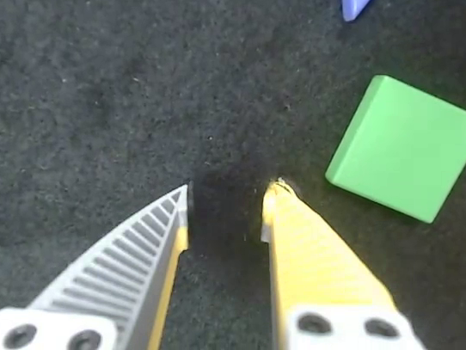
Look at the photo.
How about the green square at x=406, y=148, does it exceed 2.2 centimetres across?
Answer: Yes
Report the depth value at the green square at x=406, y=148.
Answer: Roughly 12.8 centimetres
